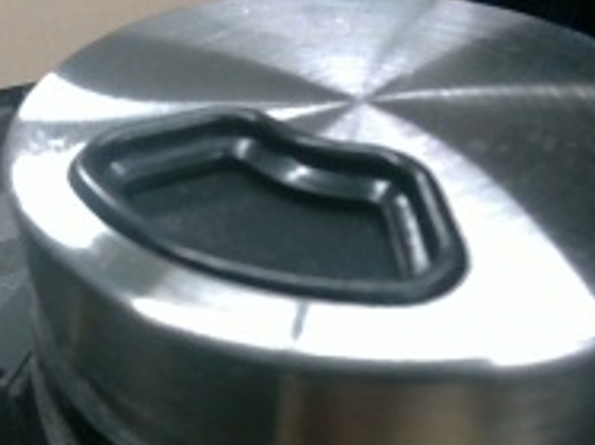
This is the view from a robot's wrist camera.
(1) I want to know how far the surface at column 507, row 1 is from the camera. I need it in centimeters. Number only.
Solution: 142.2
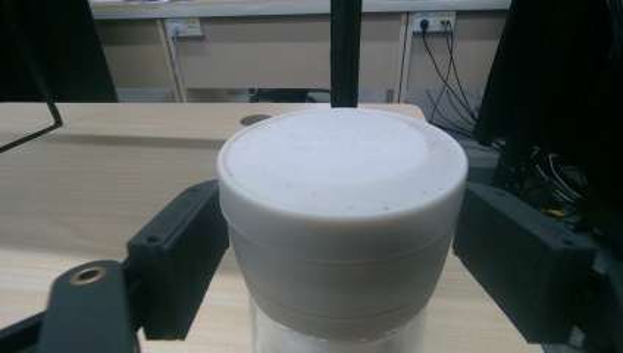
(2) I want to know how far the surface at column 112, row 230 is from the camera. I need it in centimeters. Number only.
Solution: 24.1
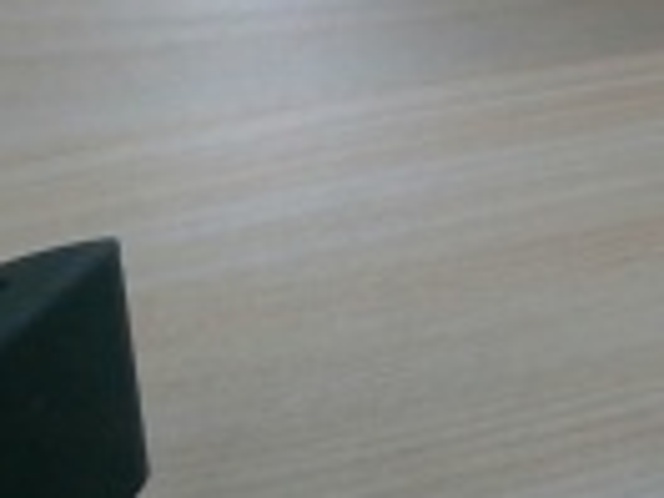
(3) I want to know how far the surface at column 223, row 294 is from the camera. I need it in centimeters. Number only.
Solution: 17.1
